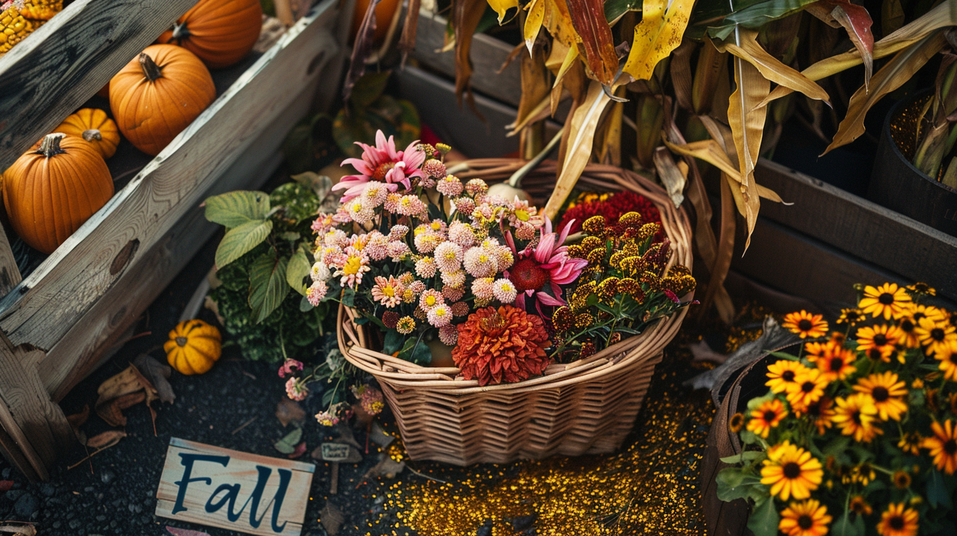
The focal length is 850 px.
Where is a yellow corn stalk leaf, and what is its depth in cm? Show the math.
Location: (578, 146)
Opposite edges: (552, 218), (600, 83)
Span in the image = sqrt((600 - 552)^2 + (218 - 83)^2) = 143 px
Real span ≈ 18.4 cm
Depth = focal length * real span / span in the image = 850 * 18.4 / 143 = 109.4 cm
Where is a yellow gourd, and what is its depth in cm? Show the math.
Location: (93, 130)
Opposite edges: (66, 117), (119, 142)
Span in the image = sqrt((119 - 66)^2 + (142 - 117)^2) = 59 px
Real span ≈ 7.8 cm
Depth = focal length * real span / span in the image = 850 * 7.8 / 59 = 112.4 cm
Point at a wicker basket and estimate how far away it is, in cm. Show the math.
Location: (530, 403)
Opposite edges: (413, 458), (688, 236)
Span in the image = sqrt((688 - 413)^2 + (458 - 236)^2) = 353 px
Real span ≈ 42.1 cm
Depth = focal length * real span / span in the image = 850 * 42.1 / 353 = 101.4 cm
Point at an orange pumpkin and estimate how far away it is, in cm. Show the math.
Location: (160, 96)
Opposite edges: (125, 136), (195, 56)
Span in the image = sqrt((195 - 125)^2 + (136 - 56)^2) = 106 px
Real span ≈ 14.4 cm
Depth = focal length * real span / span in the image = 850 * 14.4 / 106 = 115.5 cm
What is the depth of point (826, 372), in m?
0.78
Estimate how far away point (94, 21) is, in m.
0.95
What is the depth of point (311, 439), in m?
1.17
